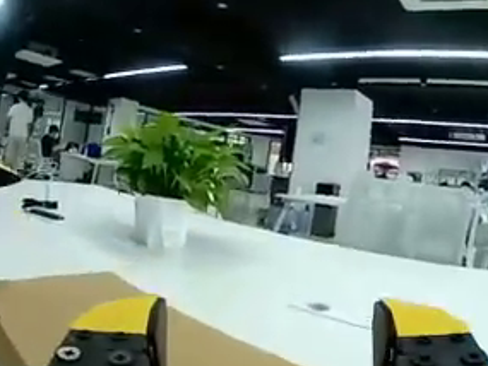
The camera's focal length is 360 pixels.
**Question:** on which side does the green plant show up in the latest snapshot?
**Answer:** left

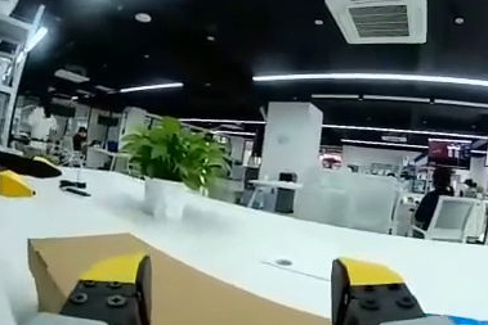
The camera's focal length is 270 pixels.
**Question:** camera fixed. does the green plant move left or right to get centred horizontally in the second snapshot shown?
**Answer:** right

